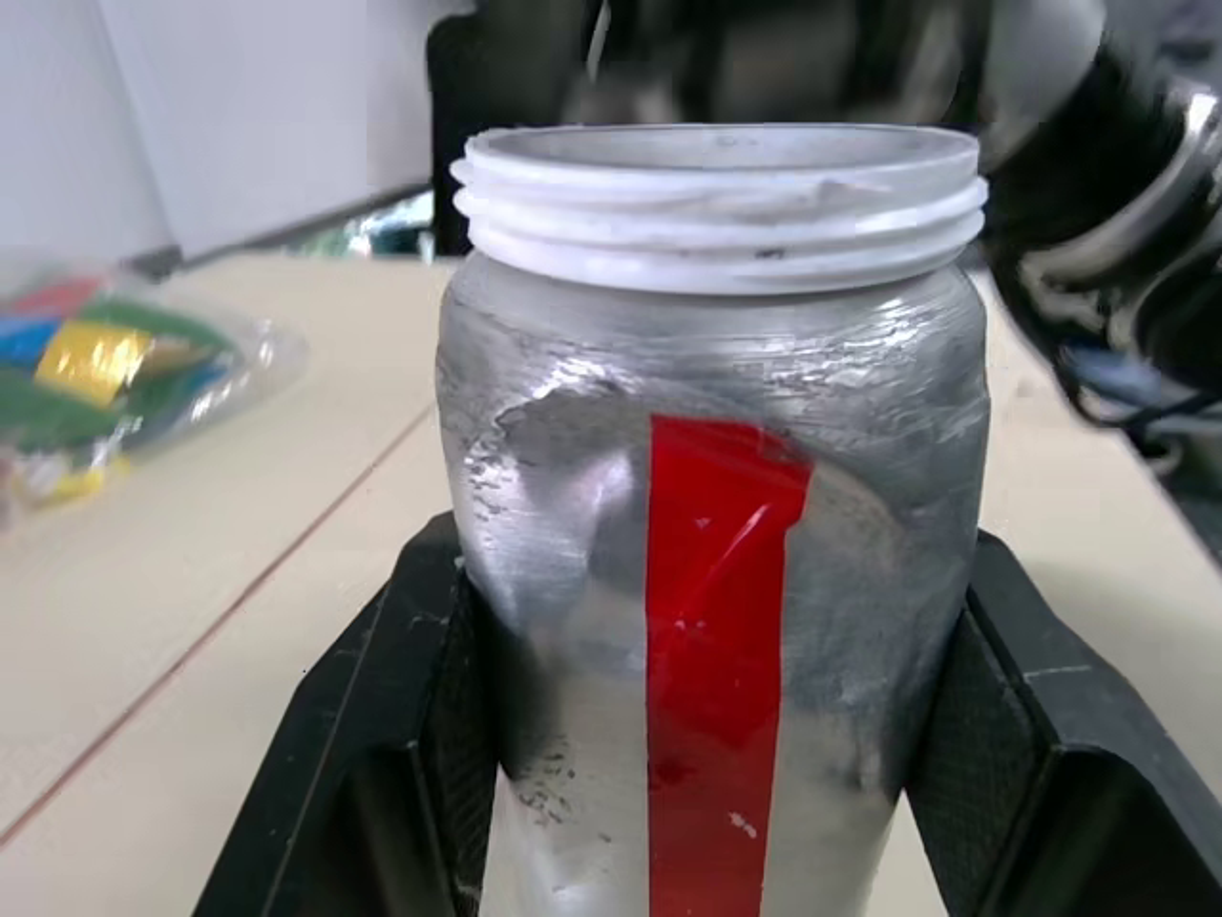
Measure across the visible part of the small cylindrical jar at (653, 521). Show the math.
True span: about 4.6 cm
Edges: (457, 521), (976, 521)
Span in the image = 976 - 457 = 519 px
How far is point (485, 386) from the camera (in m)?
0.064
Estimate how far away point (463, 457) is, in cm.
6.6
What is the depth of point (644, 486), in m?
0.059
